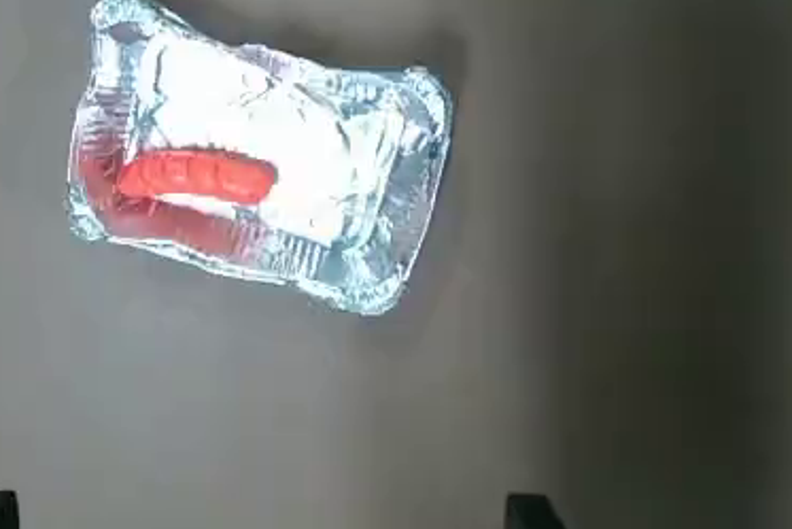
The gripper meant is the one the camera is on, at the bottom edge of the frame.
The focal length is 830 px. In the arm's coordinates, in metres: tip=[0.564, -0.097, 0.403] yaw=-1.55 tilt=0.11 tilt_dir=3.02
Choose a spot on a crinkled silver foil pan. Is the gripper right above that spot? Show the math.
Crinkled silver foil pan: at (351, 154)
Spot straight below the gripper: (317, 179)
Error right in the image ≈ 0.021 m
Error up in the image ≈ 0.018 m
Image right, in the arm's axes = (cos(yaw), sin(yaw)) = (cos(-1.55), sin(-1.55)) = (0.021, -1.000)
Image up, in the arm's axes = (-sin(yaw), cos(yaw)) = (1.000, 0.021)
Move = error right × image right + error up × image up = 0.021 × (0.021, -1.000) + 0.018 × (1.000, 0.021) = (0.018, -0.021) m
Goal = tip + move = (0.564, -0.097) + (0.018, -0.021) = (0.582, -0.118) m
Distance to move = √(0.018² + (-0.021)²) = 0.028 m
Lined up (within 0.02 m)? 0.028 ≥ 0.02, so no
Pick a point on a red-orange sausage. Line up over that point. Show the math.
Red-orange sausage: at (177, 177)
Spot straight below the gripper: (317, 179)
Error right in the image ≈ -0.091 m
Error up in the image ≈ 0.002 m
Image right, in the arm's axes = (cos(yaw), sin(yaw)) = (cos(-1.55), sin(-1.55)) = (0.021, -1.000)
Image up, in the arm's axes = (-sin(yaw), cos(yaw)) = (1.000, 0.021)
Move = error right × image right + error up × image up = -0.091 × (0.021, -1.000) + 0.002 × (1.000, 0.021) = (0.000, 0.091) m
Goal = tip + move = (0.564, -0.097) + (0.000, 0.091) = (0.564, -0.006) m
Distance to move = √(0.000² + 0.091²) = 0.091 m
Lined up already (within 0.02 m)? 0.091 ≥ 0.02, so no
